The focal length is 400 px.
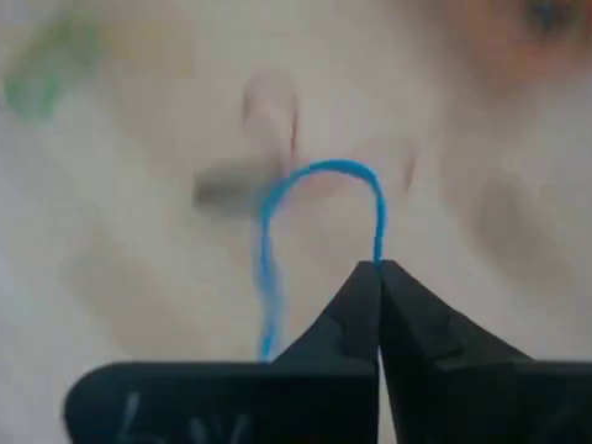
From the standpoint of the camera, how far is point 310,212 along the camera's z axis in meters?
0.273

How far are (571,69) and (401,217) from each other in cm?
16.4

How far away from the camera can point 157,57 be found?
0.890 feet

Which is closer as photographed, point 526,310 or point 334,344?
point 334,344

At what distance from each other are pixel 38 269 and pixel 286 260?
0.161m

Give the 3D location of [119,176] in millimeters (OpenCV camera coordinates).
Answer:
(-115, -30, 272)

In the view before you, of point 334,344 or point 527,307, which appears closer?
point 334,344

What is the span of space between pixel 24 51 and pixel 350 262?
0.832 feet

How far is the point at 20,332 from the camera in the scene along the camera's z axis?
273mm

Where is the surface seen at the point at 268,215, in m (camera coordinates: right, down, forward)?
(-0.018, -0.005, 0.273)

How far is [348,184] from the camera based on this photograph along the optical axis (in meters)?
0.272

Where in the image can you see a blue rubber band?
(317, 173)

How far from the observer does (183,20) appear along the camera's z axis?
0.271 metres

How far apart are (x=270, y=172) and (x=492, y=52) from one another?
17.6cm

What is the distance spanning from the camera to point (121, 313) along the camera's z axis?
27.3cm

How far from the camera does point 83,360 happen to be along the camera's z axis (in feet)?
0.898

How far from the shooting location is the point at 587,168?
10.70 inches
